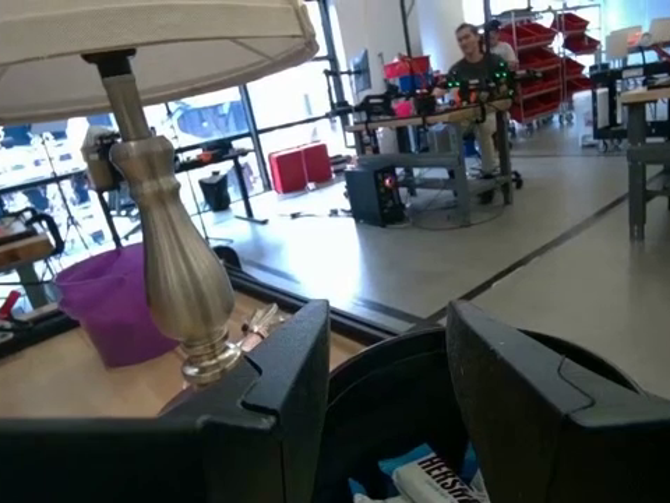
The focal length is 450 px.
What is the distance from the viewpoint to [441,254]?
3.007 metres

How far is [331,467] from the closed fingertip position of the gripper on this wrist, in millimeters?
159

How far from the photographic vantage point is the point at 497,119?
367.2 cm

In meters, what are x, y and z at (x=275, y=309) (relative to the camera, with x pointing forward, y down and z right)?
(0.577, 0.073, -0.074)

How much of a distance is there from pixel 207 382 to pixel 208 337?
0.035 m

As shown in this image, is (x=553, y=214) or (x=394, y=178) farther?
(x=394, y=178)

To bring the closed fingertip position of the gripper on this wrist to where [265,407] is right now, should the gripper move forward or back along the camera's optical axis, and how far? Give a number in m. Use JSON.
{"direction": "back", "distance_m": 0.047}

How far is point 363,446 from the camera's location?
0.827 feet

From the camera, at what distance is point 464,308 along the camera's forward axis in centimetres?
9.8

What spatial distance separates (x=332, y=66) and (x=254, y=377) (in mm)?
5216

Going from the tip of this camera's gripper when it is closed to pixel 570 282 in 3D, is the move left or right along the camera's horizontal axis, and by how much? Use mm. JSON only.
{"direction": "right", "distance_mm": 1199}

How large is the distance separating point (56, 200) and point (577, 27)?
17.399 feet

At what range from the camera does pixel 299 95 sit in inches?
192.65

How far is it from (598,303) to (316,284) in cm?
164.0

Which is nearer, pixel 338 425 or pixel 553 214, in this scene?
pixel 338 425

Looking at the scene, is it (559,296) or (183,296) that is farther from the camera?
(559,296)

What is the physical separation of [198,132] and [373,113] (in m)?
1.720

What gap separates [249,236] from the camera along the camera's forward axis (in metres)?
4.415

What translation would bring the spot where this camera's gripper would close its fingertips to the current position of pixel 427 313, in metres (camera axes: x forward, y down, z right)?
(2.220, 0.301, 0.464)

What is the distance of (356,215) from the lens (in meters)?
4.113

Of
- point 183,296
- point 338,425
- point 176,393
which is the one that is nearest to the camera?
point 338,425

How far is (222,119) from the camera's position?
4601 mm

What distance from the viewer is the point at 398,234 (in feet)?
11.745

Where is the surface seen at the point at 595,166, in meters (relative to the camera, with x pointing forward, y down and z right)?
(4.174, -0.801, 2.470)

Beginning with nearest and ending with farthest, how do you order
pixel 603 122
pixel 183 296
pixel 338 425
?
pixel 338 425 → pixel 183 296 → pixel 603 122

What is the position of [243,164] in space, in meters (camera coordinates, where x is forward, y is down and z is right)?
(4.941, -0.939, -0.977)

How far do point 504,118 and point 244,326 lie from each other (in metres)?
3.645
